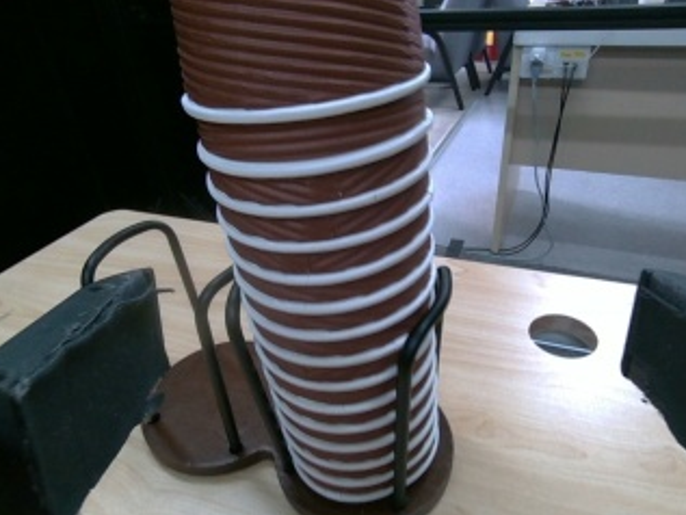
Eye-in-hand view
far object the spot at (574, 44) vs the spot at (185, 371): The spot at (574, 44).
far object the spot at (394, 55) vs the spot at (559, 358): The spot at (559, 358).
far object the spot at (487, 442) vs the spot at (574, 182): The spot at (574, 182).
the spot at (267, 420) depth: 0.25 m.
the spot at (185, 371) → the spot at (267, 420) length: 0.12 m.
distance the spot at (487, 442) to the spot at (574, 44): 1.24 m.
